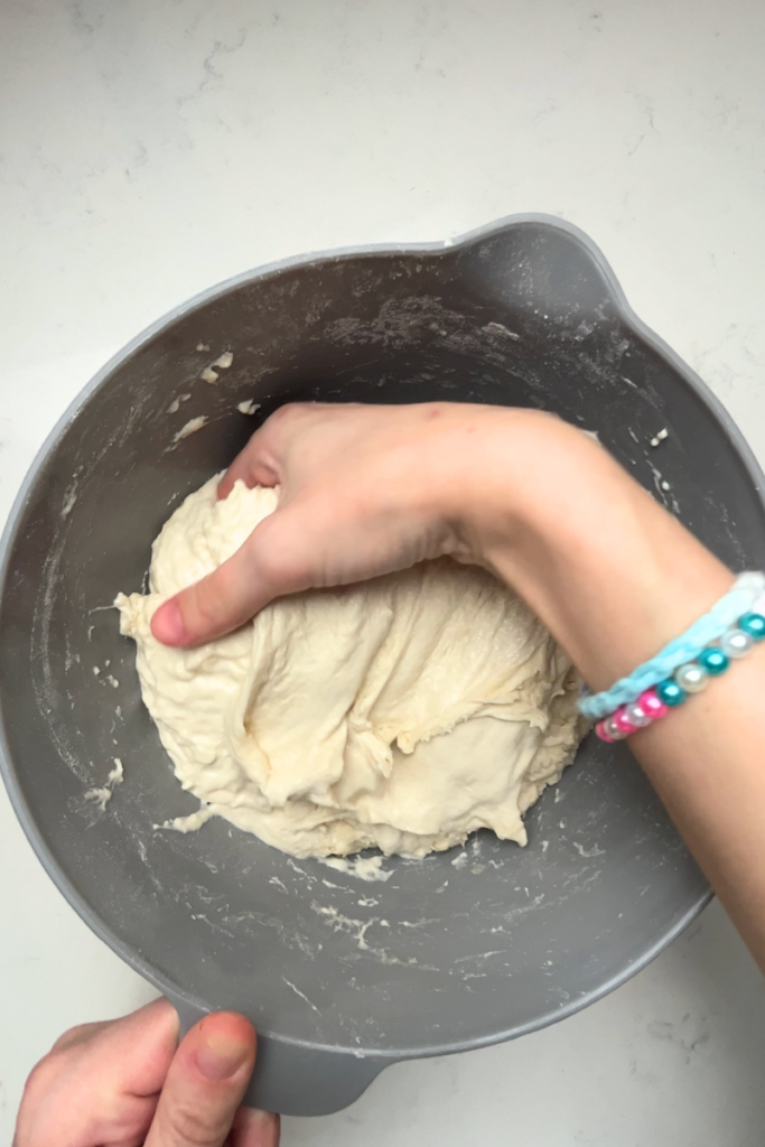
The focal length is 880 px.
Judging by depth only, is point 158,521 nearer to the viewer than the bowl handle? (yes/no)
no

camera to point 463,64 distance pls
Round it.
Estimated at 18 inches.

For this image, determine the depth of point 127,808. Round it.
Approximately 15 inches.

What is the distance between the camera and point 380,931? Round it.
It's roughly 15 inches from the lens.

